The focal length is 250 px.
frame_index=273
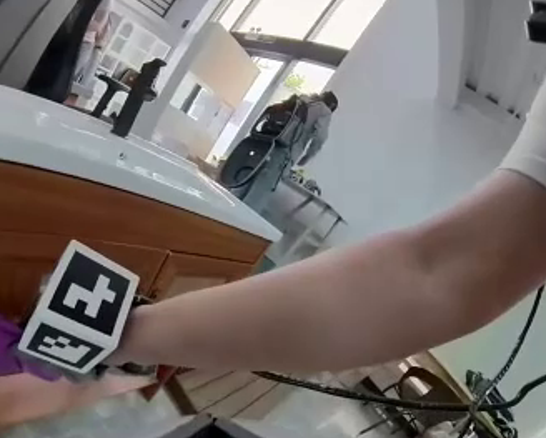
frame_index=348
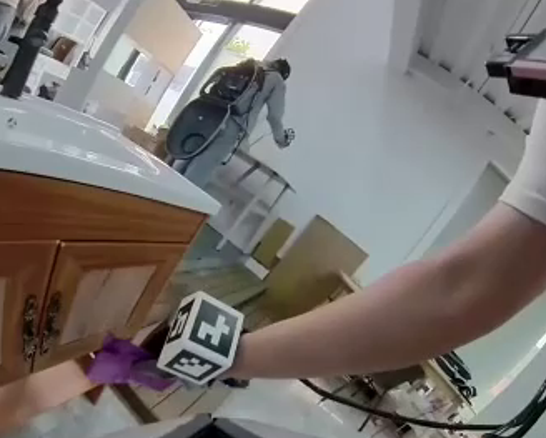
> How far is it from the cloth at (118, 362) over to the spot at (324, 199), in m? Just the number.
2.58
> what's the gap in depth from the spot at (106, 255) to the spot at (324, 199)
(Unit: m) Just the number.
2.40
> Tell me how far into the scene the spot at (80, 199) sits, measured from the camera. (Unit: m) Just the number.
0.24
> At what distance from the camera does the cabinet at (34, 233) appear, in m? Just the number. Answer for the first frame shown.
0.21
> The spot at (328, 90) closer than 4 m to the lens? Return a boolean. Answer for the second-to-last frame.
True
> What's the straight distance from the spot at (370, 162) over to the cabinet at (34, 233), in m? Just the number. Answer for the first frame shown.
3.03
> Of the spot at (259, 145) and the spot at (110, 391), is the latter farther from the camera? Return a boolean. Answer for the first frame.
False
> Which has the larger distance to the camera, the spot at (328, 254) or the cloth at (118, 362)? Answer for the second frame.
spot at (328, 254)
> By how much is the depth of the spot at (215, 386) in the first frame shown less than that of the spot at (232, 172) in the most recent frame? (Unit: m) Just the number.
1.71
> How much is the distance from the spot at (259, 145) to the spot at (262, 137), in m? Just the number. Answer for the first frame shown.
0.07
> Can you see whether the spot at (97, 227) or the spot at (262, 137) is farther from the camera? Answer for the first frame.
spot at (262, 137)
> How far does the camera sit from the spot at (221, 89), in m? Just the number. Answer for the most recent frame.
1.85
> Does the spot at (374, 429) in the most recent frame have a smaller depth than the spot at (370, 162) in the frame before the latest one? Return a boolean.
True
